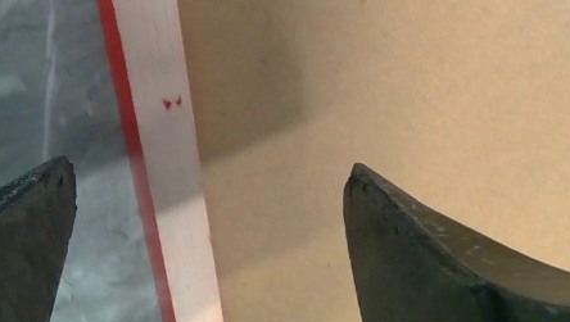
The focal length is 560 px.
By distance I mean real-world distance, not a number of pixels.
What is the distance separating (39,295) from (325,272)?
123mm

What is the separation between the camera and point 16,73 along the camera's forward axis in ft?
0.45

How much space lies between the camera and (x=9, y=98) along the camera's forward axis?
13.9 cm

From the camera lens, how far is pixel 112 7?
0.13m

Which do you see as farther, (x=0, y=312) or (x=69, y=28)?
(x=69, y=28)

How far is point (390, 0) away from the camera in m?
0.18

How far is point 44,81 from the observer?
0.464 ft

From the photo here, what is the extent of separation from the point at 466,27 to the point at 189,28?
4.14 inches

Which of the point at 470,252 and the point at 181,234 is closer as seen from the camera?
the point at 470,252

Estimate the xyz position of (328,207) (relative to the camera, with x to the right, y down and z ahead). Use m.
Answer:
(0.015, 0.016, 0.204)

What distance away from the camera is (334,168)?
19.6cm

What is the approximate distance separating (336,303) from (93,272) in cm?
10.1

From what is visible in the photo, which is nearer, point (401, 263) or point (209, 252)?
point (401, 263)

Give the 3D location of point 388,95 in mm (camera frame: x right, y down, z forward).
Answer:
(35, -23, 194)

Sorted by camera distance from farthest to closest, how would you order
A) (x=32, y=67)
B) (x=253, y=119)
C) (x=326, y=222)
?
(x=326, y=222)
(x=253, y=119)
(x=32, y=67)

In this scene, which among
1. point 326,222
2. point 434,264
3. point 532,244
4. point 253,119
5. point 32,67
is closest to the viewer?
point 434,264

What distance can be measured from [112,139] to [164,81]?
0.091 feet

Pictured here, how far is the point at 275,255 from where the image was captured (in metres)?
0.20

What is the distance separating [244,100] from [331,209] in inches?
2.41

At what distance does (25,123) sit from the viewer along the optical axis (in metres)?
0.14

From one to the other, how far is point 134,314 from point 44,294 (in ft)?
0.25

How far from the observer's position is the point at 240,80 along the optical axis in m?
0.16

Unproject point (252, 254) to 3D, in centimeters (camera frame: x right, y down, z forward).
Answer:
(-1.2, 3.2, 19.6)
